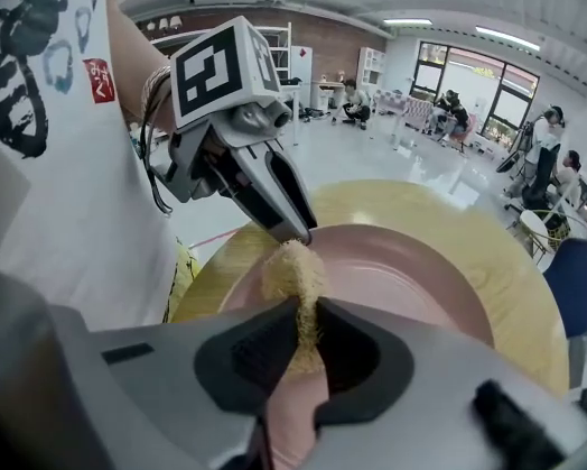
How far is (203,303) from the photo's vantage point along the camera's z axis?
0.538ft

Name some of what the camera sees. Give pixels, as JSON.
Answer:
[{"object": "tan sponge", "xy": [291, 265]}]

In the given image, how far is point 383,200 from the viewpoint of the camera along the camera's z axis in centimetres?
25.1

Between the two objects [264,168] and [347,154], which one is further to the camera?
[347,154]

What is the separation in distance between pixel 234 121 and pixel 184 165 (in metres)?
0.053

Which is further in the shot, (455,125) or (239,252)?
(455,125)

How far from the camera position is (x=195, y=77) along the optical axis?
7.9cm

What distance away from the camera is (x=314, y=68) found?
3.141m

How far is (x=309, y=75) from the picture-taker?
2887 mm

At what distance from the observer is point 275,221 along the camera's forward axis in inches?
5.83

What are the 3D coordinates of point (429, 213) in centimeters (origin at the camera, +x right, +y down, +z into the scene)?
(22.3, -3.0, 22.6)

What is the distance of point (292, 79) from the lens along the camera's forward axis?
60.45 inches

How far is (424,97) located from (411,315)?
3.799 m

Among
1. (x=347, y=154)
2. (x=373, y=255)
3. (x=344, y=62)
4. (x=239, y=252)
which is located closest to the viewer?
(x=373, y=255)

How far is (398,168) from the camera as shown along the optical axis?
186.7 cm

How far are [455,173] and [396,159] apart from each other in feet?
3.545

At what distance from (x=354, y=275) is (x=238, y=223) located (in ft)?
4.581

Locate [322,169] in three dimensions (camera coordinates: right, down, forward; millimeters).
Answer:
(320, -737, 1802)
